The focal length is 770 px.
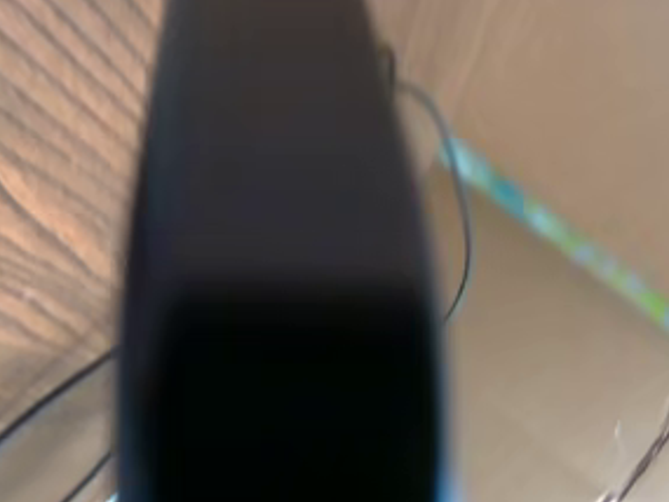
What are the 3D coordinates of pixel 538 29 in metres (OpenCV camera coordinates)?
(0.175, -0.192, 0.681)

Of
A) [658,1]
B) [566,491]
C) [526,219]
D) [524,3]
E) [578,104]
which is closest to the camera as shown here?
[658,1]

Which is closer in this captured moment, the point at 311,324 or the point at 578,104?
the point at 311,324

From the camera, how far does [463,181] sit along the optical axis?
107.7 cm

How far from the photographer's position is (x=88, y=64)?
0.20m

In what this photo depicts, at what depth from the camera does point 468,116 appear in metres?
0.91

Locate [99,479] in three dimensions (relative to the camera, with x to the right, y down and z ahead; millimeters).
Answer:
(-178, 173, 560)

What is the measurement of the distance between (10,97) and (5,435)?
20.3 centimetres

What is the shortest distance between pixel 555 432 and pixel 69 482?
70.2cm

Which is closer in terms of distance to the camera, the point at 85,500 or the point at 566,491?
the point at 85,500

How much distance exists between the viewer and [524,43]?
0.71 meters

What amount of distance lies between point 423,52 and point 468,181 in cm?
55.8

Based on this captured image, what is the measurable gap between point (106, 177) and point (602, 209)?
73.7 centimetres

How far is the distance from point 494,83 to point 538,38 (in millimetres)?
119

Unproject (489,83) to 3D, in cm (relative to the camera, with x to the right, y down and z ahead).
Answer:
(15.8, -17.4, 81.2)

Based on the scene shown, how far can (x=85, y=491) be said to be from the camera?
0.55 metres

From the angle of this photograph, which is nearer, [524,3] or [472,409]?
[524,3]

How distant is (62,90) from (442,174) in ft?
2.98

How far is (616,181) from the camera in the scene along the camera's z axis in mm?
813

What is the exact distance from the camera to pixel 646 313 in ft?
3.43

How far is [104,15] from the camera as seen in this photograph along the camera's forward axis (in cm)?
19.2

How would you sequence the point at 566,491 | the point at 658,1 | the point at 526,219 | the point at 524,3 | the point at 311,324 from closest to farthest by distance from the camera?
1. the point at 311,324
2. the point at 658,1
3. the point at 524,3
4. the point at 566,491
5. the point at 526,219

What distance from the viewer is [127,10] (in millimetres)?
199
